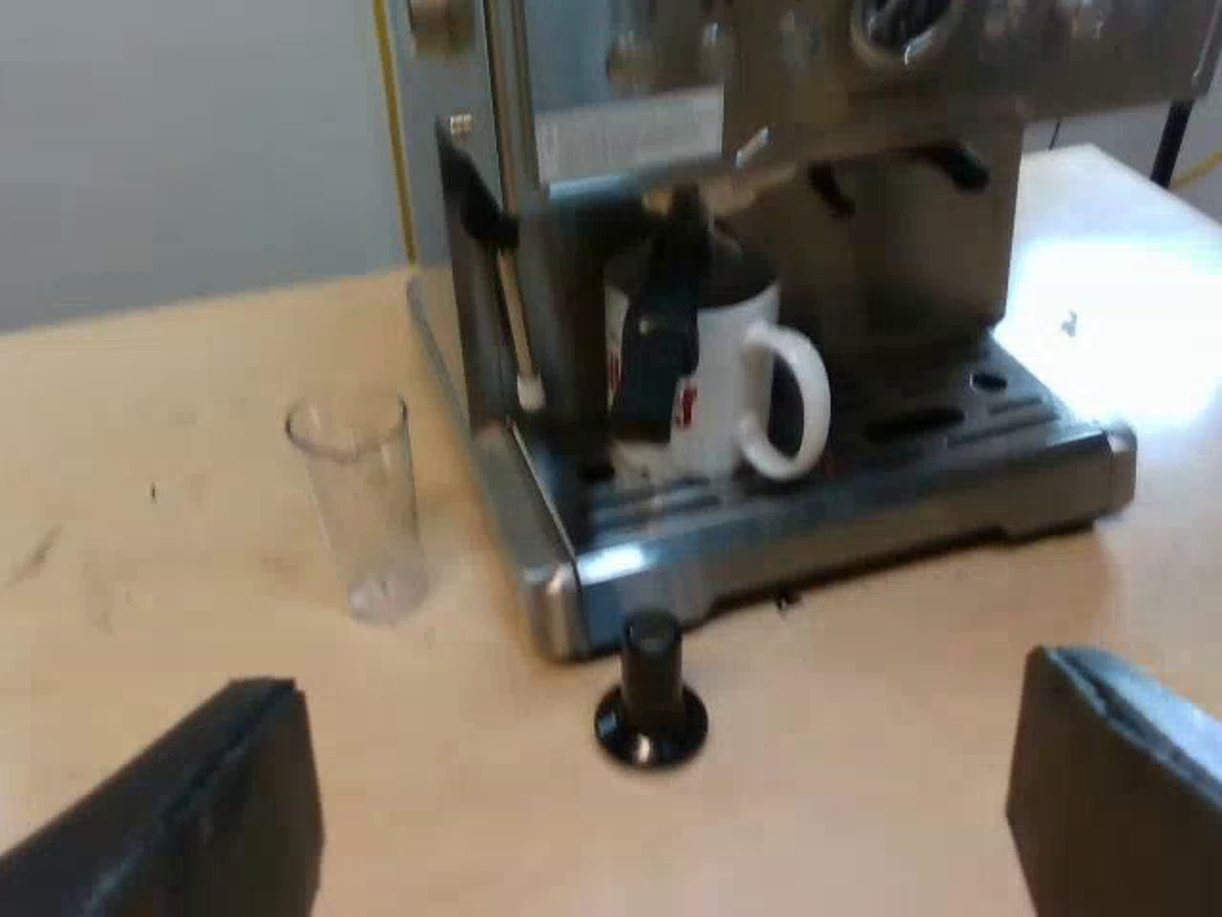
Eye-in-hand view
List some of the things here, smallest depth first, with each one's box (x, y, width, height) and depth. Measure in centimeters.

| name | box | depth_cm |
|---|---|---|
| silver espresso machine | [395, 0, 827, 659] | 44.6 |
| black coffee tamper | [594, 611, 114, 159] | 48.9 |
| white mug | [605, 283, 226, 198] | 53.3 |
| clear glass | [286, 392, 142, 231] | 53.9 |

